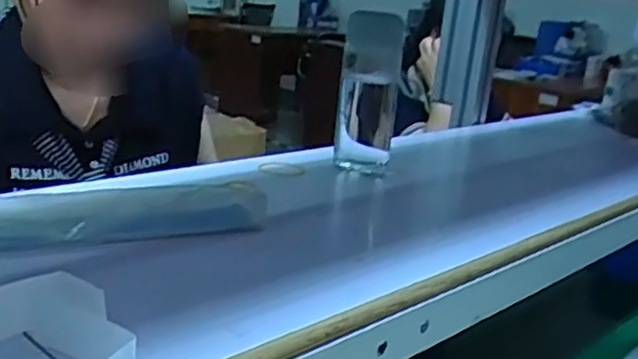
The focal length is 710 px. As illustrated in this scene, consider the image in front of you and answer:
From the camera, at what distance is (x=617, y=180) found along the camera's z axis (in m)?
1.006

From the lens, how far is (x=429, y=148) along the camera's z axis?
3.543ft

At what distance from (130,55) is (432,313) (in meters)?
0.661

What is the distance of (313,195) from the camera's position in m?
0.710

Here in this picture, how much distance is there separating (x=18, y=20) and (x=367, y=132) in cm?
51.0

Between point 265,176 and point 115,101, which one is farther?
point 115,101

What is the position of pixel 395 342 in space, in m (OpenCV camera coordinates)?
(0.050, 0.107, 0.465)

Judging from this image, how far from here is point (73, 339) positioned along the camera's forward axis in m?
0.348

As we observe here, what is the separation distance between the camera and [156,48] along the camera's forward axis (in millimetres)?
1019

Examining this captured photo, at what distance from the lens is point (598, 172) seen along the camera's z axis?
3.448 feet

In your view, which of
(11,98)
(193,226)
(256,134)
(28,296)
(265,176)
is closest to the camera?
(28,296)

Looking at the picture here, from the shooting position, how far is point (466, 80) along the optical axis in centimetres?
108.8

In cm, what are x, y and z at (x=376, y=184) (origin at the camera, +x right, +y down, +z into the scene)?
(5.9, 0.5, 73.2)

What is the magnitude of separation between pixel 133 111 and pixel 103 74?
6.7 cm

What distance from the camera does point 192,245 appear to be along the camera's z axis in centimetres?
56.9

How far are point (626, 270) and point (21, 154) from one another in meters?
0.850

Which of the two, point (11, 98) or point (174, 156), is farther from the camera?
point (174, 156)

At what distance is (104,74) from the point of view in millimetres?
983

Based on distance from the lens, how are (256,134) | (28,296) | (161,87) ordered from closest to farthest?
(28,296) < (161,87) < (256,134)

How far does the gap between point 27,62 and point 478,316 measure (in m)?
0.683

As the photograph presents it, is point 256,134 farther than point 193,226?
Yes

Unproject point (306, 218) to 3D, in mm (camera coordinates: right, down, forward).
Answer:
(-13, 40, 735)

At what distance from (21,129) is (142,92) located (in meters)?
0.176
